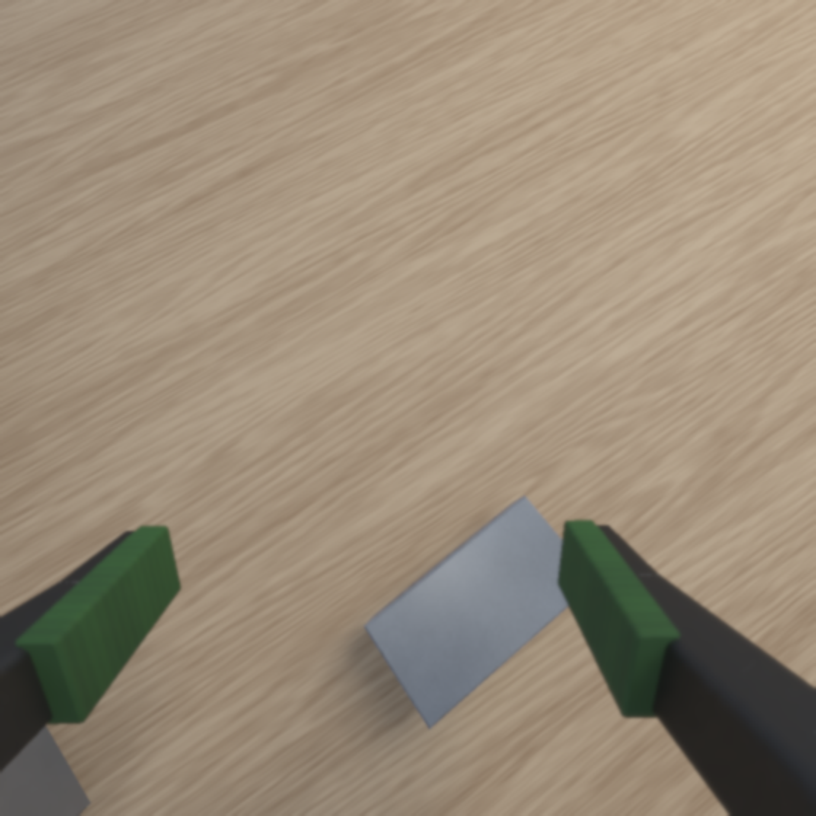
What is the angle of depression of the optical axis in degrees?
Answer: 71
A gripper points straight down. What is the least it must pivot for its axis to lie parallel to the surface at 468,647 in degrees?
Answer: 90
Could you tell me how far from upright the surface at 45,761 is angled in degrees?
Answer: 0
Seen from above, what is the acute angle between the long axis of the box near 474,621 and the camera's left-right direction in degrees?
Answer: 37
